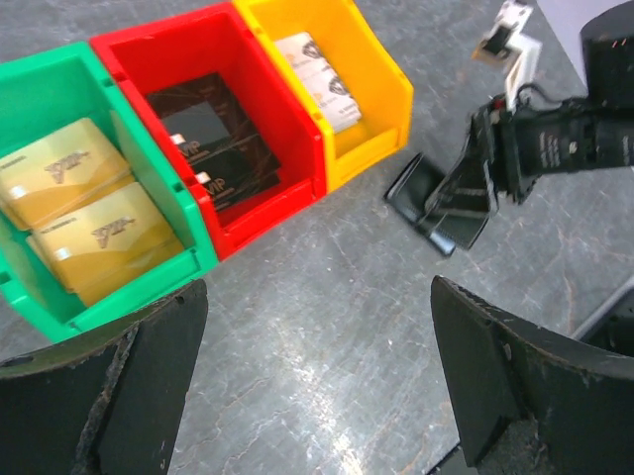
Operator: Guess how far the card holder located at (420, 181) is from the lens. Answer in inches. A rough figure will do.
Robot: 17in
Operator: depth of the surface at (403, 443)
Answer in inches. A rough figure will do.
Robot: 15in
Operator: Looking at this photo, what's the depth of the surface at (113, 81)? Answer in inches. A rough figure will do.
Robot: 11in
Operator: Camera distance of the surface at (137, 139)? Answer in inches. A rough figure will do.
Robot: 10in
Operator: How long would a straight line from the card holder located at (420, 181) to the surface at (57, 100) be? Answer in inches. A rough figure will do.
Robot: 14in
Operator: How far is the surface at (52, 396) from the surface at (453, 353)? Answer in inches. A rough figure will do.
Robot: 4in
